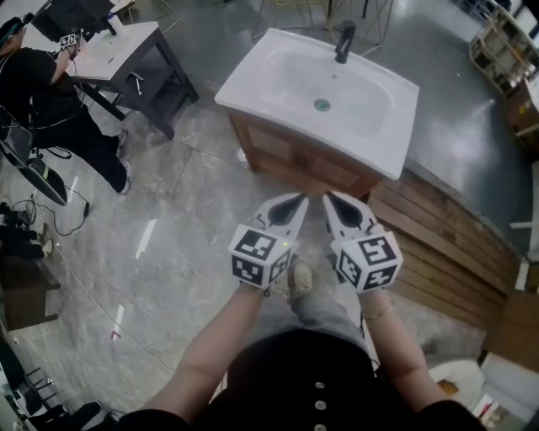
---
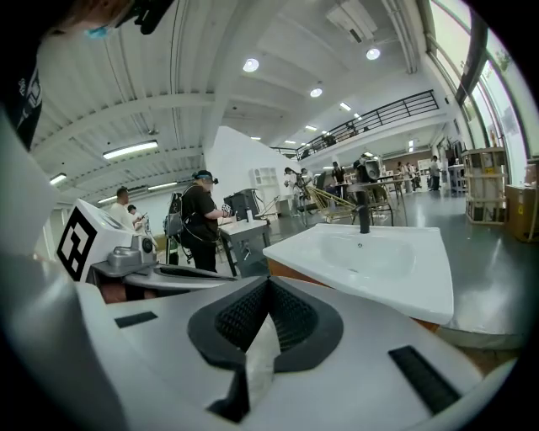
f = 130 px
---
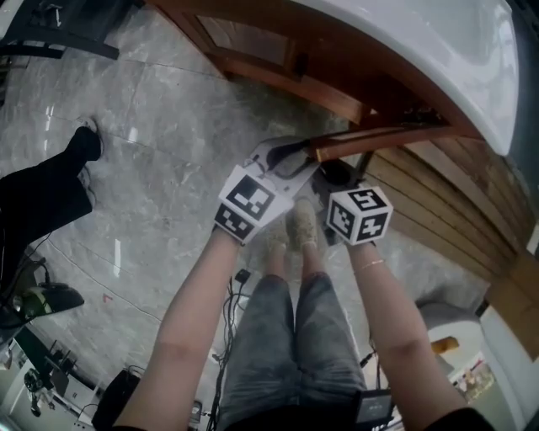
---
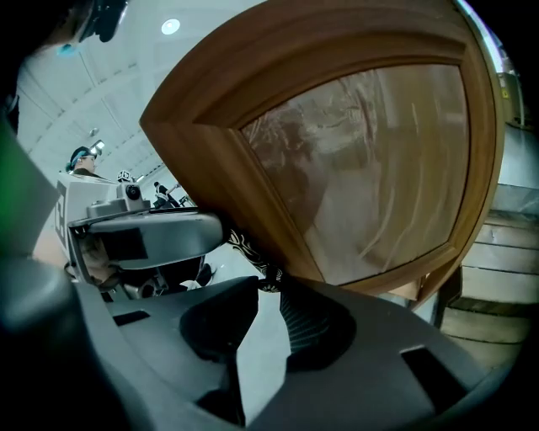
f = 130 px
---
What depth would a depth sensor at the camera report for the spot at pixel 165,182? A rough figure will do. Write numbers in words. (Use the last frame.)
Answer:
One hundred seventy-two inches
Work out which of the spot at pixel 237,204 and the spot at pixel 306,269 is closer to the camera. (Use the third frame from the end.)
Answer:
The spot at pixel 306,269
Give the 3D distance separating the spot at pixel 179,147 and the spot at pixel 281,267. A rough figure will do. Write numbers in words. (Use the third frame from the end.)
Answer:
One hundred fifty-five inches
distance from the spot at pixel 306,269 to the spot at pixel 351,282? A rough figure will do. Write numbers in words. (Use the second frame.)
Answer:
Five inches
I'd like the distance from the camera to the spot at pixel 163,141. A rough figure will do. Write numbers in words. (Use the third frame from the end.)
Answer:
Eighty-eight inches
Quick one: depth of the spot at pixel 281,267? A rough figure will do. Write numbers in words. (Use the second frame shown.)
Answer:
Eighteen inches
